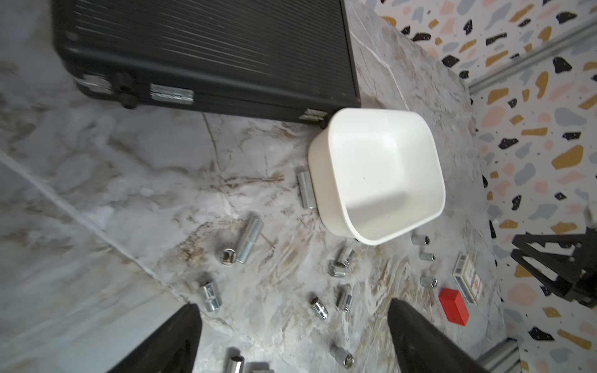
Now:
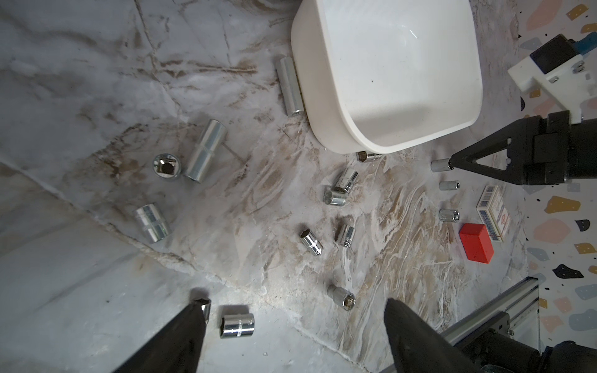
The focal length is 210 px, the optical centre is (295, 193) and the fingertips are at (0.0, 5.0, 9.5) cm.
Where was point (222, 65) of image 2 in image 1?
[262, 176]
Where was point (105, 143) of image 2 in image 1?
[185, 237]
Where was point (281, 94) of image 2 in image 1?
[300, 193]
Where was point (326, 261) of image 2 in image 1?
[329, 324]
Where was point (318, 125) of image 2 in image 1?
[325, 217]
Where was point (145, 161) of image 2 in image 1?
[208, 248]
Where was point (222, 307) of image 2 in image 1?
[250, 363]
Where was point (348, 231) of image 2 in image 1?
[347, 299]
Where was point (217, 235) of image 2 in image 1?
[250, 302]
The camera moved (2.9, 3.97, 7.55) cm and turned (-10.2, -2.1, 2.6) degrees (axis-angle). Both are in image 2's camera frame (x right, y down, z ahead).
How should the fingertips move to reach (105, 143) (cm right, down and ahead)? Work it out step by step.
In image 1: (185, 237)
Lens distortion: small
Without the rotation = (185, 237) rotated by (10.2, 2.1, -2.6) degrees = (198, 203)
Shift in x = 198 - 105 = 93 px
Pixels from centre = 198 - 295 = -97 px
Depth = (focal length × move right - pixels from centre × move ahead) / shift = (210 × 2.9 - (-97) × 7.55) / 93 = (609 - (-732.35)) / 93 = 1341.35 / 93 = 14.4 cm
Right of the camera = (x - centre x) × depth / focal length = (105 - 295) × 14.4 / 210 = -13.0 cm
Down from the camera = (y - centre y) × depth / focal length = (143 - 193) × 14.4 / 210 = -3.4 cm
From the fingertips = (right, down, depth) - fingertips = (-13.0, -3.4, 14.4) - (0.0, 5.0, 9.5) = (-13.0, -8.4, 4.9) cm
If I closed now, would that point be between the fingertips? no
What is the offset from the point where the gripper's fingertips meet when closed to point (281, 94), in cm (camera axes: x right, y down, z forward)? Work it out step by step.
In image 1: (300, 193)
Lens distortion: small, but non-square pixels can throw off triangulation
Depth by eye ≈ 20.8 cm
Right of the camera ≈ -1.3 cm
Down from the camera ≈ -9.2 cm
From the fingertips = (right, down, depth) - fingertips = (-1.3, -9.2, 20.8) - (0.0, 5.0, 9.5) = (-1.3, -14.2, 11.3) cm
If I closed now, would that point be between the fingertips? no
